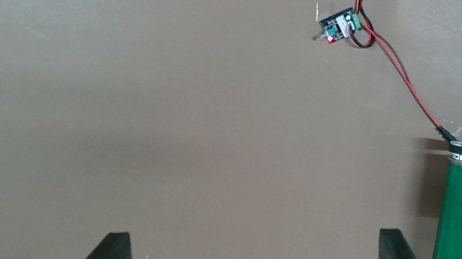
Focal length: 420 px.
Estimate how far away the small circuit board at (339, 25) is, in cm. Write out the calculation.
True size ≈ 6.3 cm
Edge pixels: (316, 36), (358, 18)
Size in the image = √((358 − 316)² + (36 − 18)²) = 46 px
Depth = focal length × true size / size in the image = 420 × 6.3 / 46 = 57.5 cm
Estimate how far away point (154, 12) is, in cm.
58.4
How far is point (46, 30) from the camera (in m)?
0.581
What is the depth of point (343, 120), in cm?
60.6
